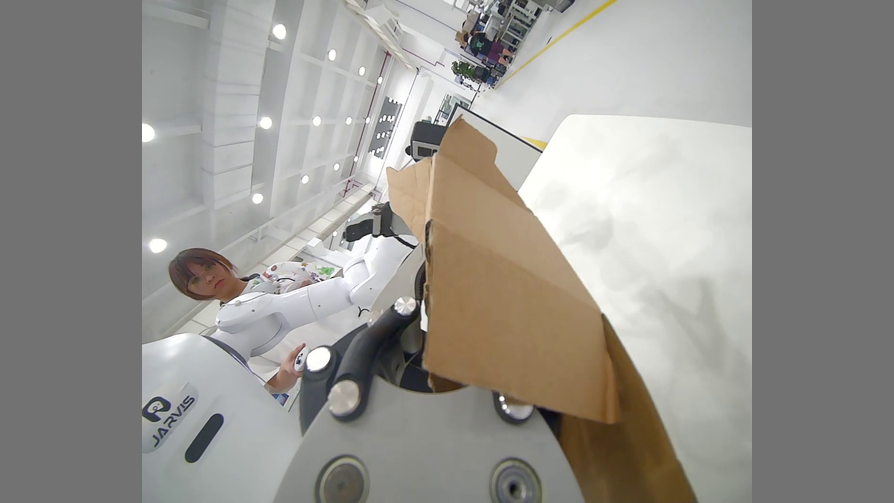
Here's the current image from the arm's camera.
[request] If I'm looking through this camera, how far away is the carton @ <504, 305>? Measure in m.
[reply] 0.07 m
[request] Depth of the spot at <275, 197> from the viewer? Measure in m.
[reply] 4.78 m
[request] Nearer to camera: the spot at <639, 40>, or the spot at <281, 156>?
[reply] The spot at <639, 40>
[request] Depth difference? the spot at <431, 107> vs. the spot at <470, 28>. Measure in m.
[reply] 1.19 m
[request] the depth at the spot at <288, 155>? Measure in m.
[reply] 4.58 m
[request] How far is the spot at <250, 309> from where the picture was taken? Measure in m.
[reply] 0.47 m
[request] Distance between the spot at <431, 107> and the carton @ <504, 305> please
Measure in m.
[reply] 6.25 m
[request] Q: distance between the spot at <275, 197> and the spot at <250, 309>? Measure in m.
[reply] 5.48 m
